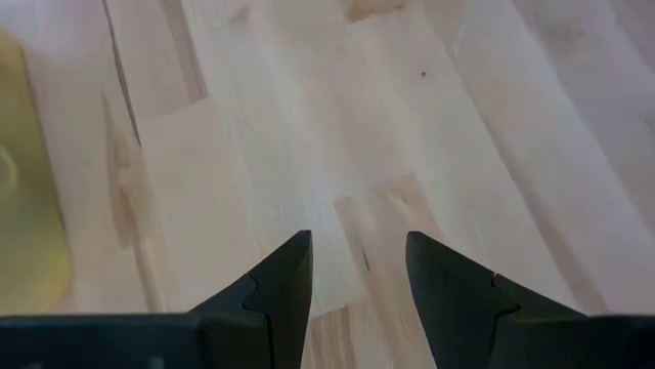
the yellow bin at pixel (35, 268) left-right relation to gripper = left
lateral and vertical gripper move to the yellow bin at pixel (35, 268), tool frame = 143 mm left and 29 mm down
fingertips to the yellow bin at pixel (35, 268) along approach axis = 30 mm
